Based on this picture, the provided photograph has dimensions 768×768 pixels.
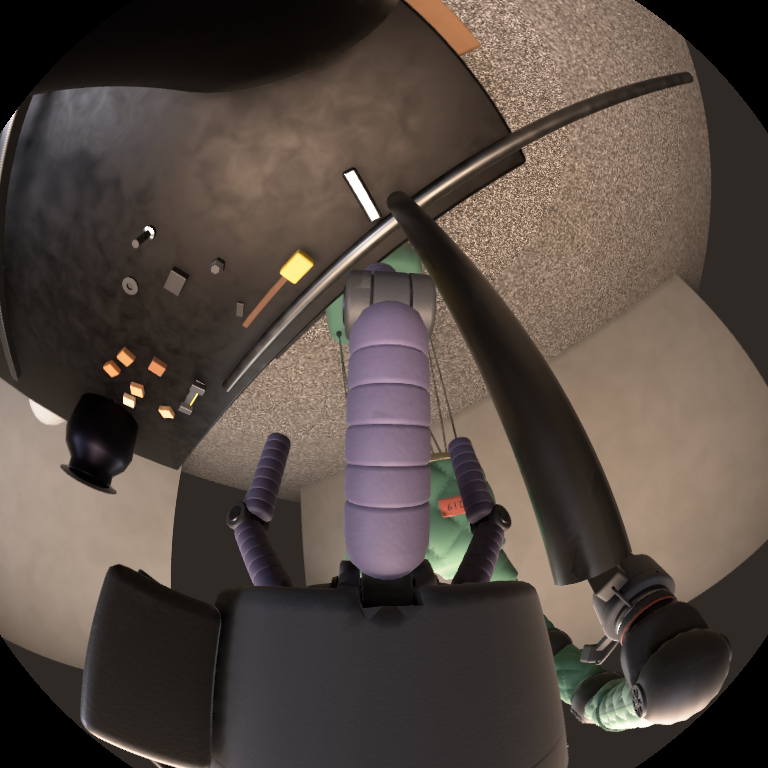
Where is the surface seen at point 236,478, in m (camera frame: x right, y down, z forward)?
(-1.923, 1.232, 3.109)

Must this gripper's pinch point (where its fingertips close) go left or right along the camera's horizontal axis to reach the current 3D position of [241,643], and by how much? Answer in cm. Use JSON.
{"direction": "left", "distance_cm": 1.7}

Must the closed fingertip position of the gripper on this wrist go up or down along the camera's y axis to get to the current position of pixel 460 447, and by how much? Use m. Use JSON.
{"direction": "down", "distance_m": 0.025}

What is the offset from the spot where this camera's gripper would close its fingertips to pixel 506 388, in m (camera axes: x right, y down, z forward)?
(0.069, -0.006, 0.003)

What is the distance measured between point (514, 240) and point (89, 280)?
1.71 metres

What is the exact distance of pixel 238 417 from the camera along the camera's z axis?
6.846ft

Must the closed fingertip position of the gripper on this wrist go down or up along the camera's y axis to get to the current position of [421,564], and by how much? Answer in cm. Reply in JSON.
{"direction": "down", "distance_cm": 2.3}

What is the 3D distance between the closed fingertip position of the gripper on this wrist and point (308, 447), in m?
2.69

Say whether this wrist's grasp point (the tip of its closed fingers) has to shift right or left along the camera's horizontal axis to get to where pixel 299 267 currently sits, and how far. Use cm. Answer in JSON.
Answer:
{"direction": "left", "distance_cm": 14.0}

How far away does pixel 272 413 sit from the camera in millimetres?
2108

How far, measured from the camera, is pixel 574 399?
182.0 cm

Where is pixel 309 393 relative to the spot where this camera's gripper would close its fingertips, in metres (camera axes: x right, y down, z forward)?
(-0.541, 0.061, 1.849)

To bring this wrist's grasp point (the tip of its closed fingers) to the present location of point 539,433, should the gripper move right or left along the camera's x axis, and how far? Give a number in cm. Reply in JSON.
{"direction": "right", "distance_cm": 7.7}

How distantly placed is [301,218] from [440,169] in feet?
0.80

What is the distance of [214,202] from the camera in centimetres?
32.5

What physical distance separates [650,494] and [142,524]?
3.87 meters

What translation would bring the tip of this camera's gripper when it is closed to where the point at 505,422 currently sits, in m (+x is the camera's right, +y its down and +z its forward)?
(0.069, 0.012, 0.004)

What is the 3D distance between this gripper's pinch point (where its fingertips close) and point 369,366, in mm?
91

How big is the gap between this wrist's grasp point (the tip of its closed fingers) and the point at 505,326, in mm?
90

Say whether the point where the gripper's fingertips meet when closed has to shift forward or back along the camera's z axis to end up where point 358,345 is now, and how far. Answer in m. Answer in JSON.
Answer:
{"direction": "back", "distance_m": 0.087}
